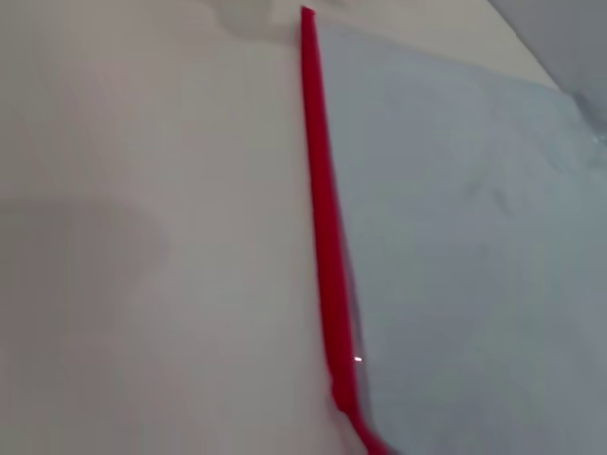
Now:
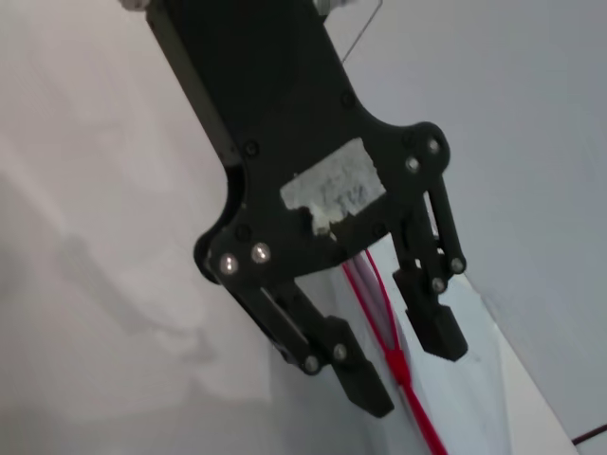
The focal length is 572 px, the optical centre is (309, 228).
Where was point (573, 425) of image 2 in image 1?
out of view
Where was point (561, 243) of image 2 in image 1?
out of view
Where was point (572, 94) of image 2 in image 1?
out of view
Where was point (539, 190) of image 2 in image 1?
out of view
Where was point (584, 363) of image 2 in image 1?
out of view
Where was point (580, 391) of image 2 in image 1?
out of view
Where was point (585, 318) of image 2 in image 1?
out of view
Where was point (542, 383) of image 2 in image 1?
out of view
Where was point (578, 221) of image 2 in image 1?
out of view
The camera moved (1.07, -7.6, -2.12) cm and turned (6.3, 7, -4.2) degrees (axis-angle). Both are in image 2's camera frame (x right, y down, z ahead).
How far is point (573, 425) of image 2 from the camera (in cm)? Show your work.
Same point in image 1: out of view, so can't triangulate
Depth ≈ 42.0 cm
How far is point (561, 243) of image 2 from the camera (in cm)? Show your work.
Same point in image 1: out of view, so can't triangulate
Depth ≈ 40.4 cm
